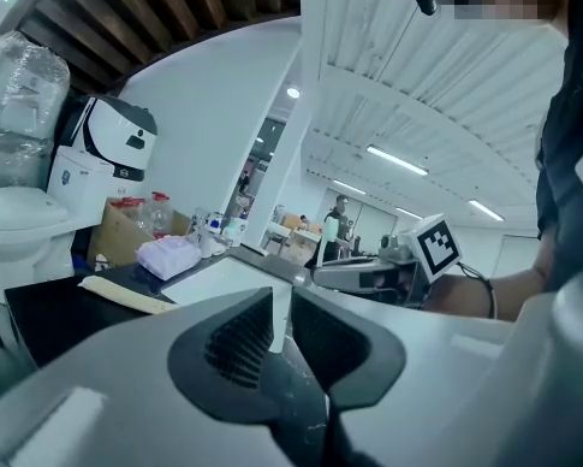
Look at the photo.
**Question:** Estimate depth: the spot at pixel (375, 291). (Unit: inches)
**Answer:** It's 8.4 in away.

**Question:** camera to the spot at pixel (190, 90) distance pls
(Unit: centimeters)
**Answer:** Looks like 113.5 cm.

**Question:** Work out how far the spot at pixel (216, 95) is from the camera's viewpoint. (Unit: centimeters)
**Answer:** I'd estimate 115.0 cm.

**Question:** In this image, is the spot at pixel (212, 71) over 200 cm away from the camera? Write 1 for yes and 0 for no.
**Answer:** 0

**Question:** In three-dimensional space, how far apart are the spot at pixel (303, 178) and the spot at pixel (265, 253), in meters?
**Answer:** ~3.561 m

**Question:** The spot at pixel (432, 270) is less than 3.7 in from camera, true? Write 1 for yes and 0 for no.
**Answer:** 0

